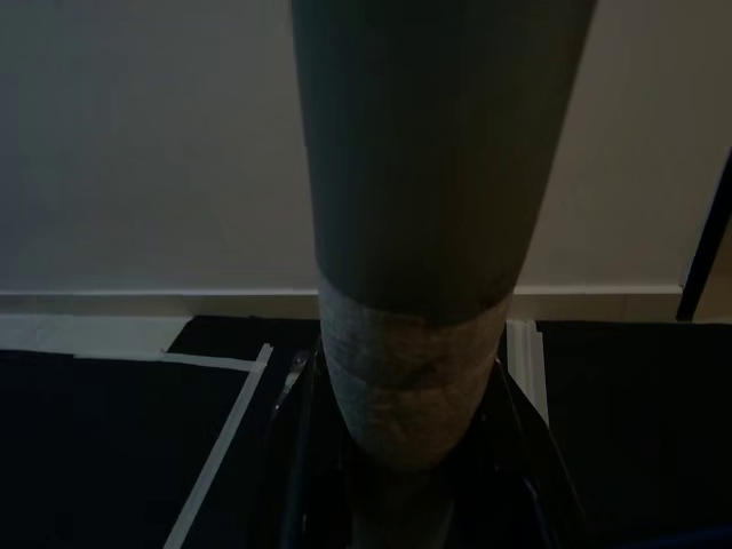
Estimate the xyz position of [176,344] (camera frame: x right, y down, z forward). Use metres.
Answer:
(-0.446, 0.161, 1.061)

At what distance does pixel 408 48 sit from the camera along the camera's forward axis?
0.044m

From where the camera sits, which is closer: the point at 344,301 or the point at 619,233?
the point at 344,301

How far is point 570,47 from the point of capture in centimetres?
4.7

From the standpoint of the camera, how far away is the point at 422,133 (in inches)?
1.89

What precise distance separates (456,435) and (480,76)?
47 mm

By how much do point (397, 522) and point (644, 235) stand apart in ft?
2.870

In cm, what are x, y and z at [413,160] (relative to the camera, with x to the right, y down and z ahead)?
(0.5, -1.2, 5.0)

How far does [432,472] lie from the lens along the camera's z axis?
70 millimetres

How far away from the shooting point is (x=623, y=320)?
902 mm

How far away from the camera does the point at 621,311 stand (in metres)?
0.890

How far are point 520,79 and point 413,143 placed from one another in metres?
0.012

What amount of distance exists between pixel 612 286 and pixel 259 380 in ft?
2.345

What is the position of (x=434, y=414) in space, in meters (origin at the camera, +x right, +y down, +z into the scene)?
(0.008, 0.018, 0.061)

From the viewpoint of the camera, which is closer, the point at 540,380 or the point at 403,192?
the point at 403,192

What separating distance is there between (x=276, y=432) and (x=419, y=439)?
2.1 centimetres

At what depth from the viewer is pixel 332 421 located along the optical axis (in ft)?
0.216

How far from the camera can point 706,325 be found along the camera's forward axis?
0.868 m

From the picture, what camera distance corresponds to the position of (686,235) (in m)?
0.788

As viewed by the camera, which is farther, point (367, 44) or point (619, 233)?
point (619, 233)
